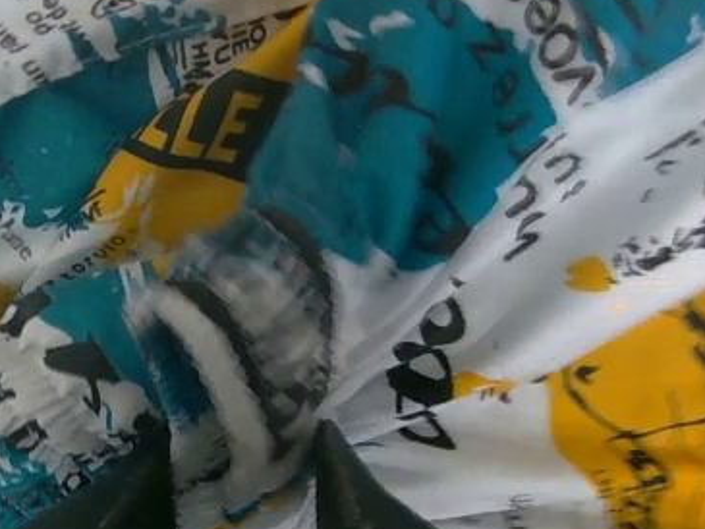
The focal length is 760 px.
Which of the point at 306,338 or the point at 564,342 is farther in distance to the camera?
the point at 564,342

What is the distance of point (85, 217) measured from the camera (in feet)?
0.443

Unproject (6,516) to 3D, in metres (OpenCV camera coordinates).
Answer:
(-0.063, 0.045, 0.128)

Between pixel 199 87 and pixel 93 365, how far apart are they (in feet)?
0.171

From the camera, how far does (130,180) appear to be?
13.4 cm

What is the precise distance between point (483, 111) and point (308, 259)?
3.8 cm

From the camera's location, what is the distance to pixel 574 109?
13.1cm

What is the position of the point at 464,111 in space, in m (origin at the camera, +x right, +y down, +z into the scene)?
(0.018, -0.025, 0.131)

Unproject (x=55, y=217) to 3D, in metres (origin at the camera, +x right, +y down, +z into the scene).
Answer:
(-0.054, -0.009, 0.134)

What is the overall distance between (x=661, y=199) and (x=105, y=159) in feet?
0.336

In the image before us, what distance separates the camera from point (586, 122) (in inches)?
5.26

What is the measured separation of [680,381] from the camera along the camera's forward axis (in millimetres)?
170

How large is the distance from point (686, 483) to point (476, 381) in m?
0.063

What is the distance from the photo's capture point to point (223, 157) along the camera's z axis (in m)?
0.136

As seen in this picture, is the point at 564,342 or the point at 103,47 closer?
the point at 103,47

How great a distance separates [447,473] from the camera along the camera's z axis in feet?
0.535

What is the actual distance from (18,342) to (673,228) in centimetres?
12.2

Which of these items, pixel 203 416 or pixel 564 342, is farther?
pixel 564 342

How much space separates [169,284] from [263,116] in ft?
0.110

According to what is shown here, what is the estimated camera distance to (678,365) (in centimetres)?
16.9

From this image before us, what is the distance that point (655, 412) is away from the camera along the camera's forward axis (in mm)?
170
